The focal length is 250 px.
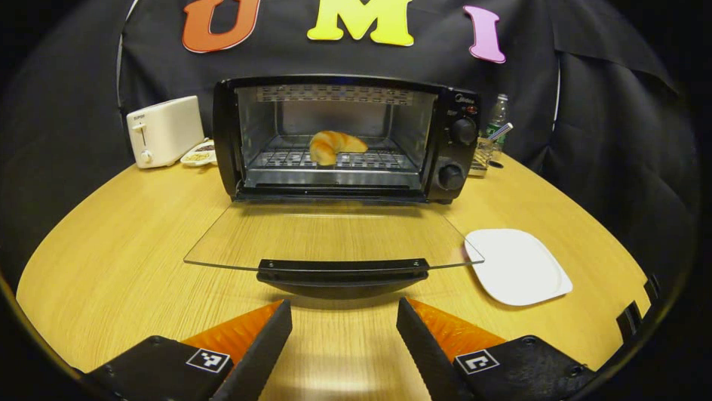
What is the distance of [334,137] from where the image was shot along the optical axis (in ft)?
1.068

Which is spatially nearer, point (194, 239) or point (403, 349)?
point (403, 349)

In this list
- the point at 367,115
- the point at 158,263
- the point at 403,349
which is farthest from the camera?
the point at 367,115

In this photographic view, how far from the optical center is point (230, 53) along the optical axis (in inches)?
20.10

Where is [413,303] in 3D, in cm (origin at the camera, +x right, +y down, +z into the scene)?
(3.7, 7.4, 13.7)

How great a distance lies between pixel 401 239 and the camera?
0.881ft

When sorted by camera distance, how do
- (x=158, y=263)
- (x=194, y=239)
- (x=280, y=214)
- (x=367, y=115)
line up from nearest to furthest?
1. (x=158, y=263)
2. (x=194, y=239)
3. (x=280, y=214)
4. (x=367, y=115)

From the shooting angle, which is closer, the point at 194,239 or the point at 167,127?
the point at 194,239

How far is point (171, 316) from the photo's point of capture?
142 millimetres

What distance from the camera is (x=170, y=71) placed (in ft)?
1.578

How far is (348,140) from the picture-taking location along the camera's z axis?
13.62 inches

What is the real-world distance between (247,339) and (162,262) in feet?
0.626

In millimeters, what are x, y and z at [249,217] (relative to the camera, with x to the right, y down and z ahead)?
(-135, 24, 284)

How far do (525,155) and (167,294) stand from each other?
110.2 cm

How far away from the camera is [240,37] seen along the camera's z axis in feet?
1.608

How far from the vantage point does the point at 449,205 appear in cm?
34.3

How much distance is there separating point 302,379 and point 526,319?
8.32 inches

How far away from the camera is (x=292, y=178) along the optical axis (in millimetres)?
312

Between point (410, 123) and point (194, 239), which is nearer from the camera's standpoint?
point (194, 239)

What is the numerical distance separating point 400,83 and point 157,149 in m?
0.478

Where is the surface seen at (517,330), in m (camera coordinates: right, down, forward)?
(0.152, 0.137, 0.155)

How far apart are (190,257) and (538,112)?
1116 mm

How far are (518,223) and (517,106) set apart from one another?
26.30 inches
